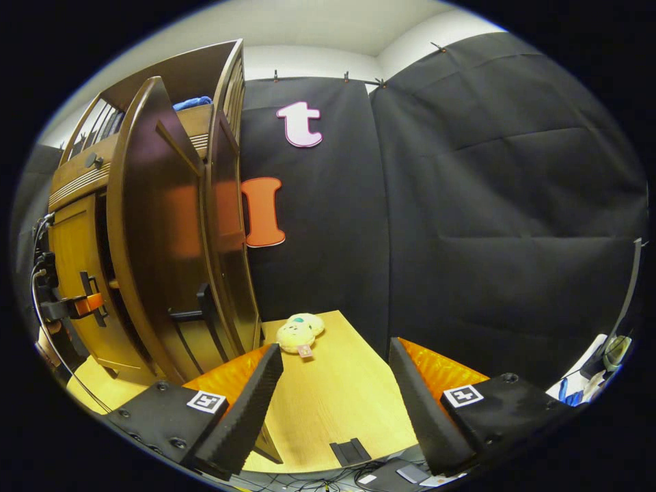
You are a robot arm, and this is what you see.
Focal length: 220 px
Is point [459, 183] nearer to the camera than point [350, 215], or the other way round? Answer in a sentence. -> The nearer to the camera, of point [350, 215] and point [459, 183], is point [459, 183].
Distance of point [425, 339] from the lens? Answer in a sentence. -> The camera is separated from point [425, 339] by 90.2 cm.
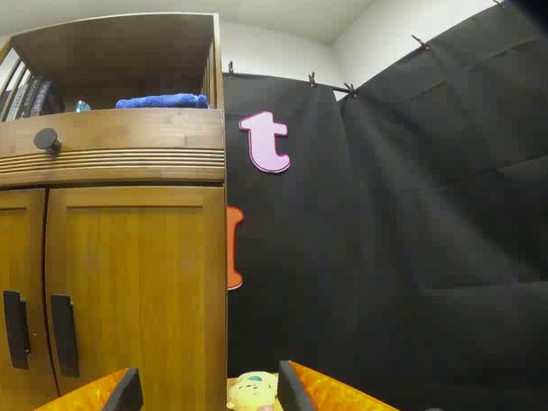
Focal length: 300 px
Is point [247, 320] nearer to the camera than point [58, 171], or the other way round? Answer in a sentence. -> The nearer to the camera, of point [58, 171] and point [247, 320], is point [58, 171].
Distance of point [198, 255] from the lens? Answer in a sentence. -> The camera is separated from point [198, 255] by 41.0 cm.
